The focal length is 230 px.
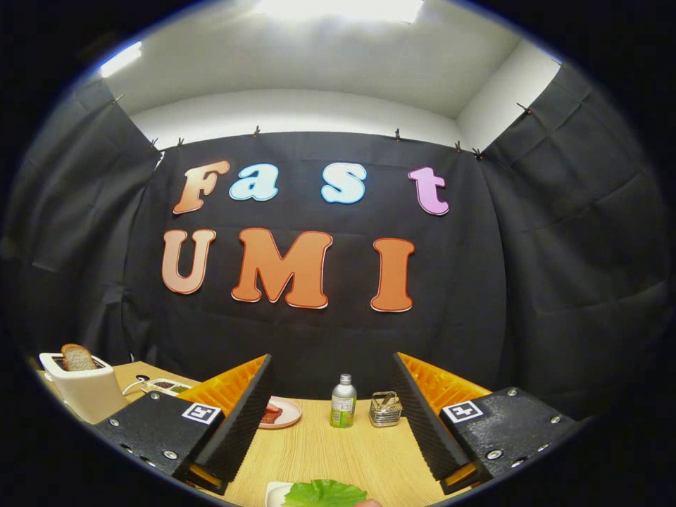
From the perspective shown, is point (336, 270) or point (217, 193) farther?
point (217, 193)

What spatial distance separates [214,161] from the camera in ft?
3.254

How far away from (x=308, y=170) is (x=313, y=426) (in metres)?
1.073

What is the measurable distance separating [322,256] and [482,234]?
693 millimetres

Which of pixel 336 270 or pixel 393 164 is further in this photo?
pixel 393 164

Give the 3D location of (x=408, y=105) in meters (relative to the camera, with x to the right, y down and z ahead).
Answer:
(0.695, -1.696, 1.775)

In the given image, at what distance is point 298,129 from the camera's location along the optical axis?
1.170m

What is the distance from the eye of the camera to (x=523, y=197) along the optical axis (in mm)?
756

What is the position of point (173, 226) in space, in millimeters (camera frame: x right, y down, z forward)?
(-780, -157, 894)

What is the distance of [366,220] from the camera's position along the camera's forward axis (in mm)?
891

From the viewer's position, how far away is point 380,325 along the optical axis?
78.3 cm

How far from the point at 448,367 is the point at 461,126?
2434 millimetres

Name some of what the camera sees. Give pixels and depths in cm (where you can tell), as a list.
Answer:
- pink plate (287,415): 47.5 cm
- white tray (275,494)
- small green-labelled bottle (343,401): 43.0 cm
- metal wire holder (384,409)
- leafy greens (323,493)
- white toaster (85,393)

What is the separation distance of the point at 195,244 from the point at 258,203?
345 mm

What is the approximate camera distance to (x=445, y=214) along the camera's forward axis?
3.051 feet

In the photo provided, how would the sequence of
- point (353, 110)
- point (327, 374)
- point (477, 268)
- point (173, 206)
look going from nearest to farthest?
point (327, 374) < point (477, 268) < point (173, 206) < point (353, 110)

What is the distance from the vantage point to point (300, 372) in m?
0.723

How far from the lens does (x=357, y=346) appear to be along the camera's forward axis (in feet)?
2.485
